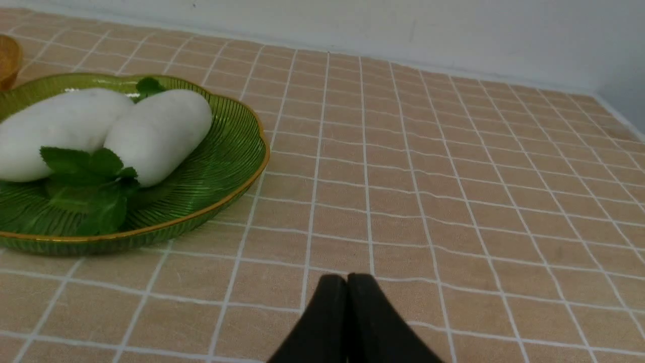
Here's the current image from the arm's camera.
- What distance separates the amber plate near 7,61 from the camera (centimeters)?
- About 47.4 cm from the camera.
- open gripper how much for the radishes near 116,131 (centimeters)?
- Close to 6.2 cm.
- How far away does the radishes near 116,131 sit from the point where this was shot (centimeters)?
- Close to 35.7 cm.
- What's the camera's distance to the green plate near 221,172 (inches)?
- 15.7 in from the camera.
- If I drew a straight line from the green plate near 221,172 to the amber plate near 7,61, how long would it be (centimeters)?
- Somewhere around 27.8 cm.
